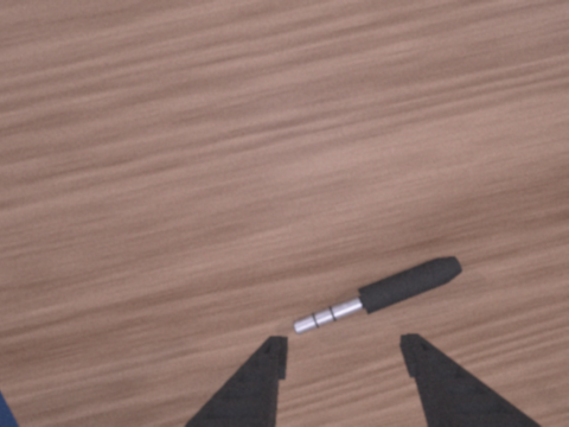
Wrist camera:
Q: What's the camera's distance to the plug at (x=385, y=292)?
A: ~15.0 cm
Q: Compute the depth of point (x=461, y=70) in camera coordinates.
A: ~13.8 cm
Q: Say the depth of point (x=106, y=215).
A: ~15.3 cm
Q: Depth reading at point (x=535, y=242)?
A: ~15.6 cm
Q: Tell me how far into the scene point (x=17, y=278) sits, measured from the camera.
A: ~16.0 cm
